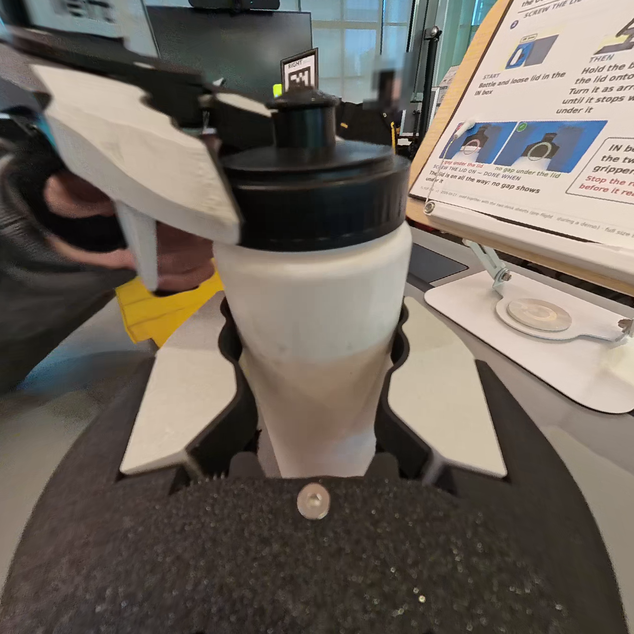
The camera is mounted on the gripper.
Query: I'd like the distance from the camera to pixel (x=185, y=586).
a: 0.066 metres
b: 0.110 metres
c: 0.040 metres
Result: c
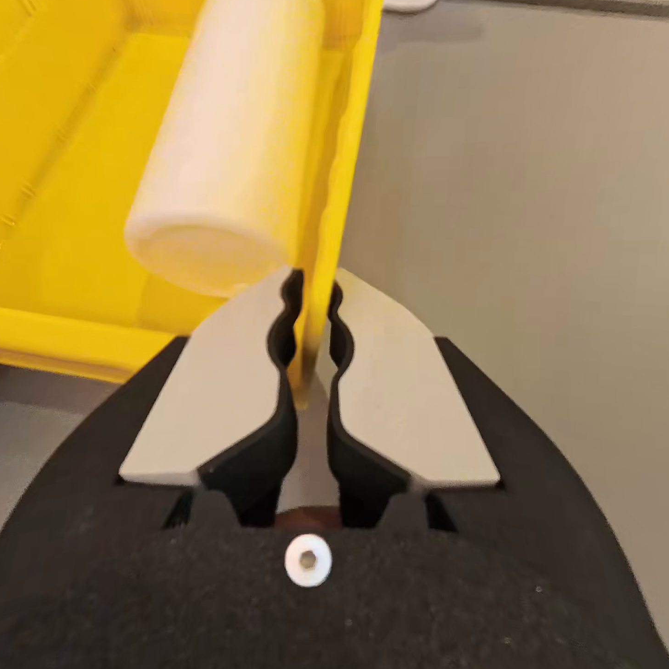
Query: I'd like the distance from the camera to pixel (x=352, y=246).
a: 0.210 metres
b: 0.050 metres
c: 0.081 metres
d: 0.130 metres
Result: a
